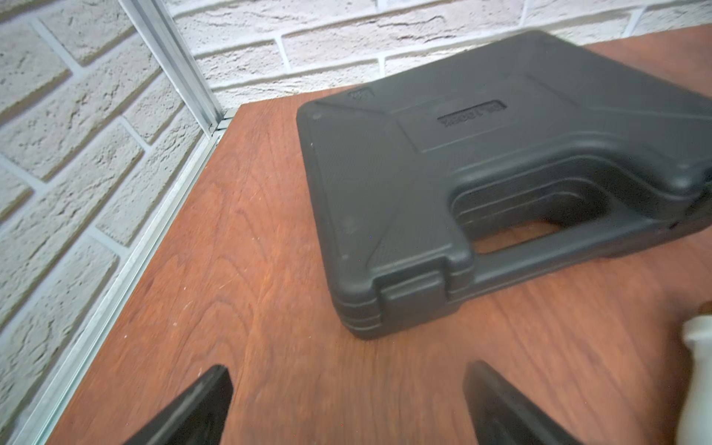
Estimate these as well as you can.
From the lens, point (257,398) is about 15.0 centimeters away.
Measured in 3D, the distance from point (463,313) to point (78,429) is 25.8 centimeters.
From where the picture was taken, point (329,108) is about 20.6 centimeters away.
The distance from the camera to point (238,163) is 31.3 centimeters.
